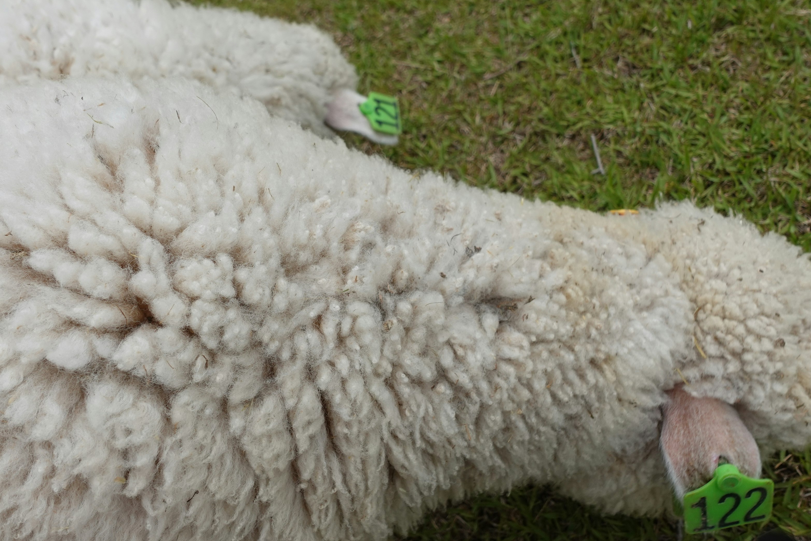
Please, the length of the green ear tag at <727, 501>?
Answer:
Looks like 4.4 centimeters.
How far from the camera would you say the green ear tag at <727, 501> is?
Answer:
Somewhere near 31.7 centimeters.
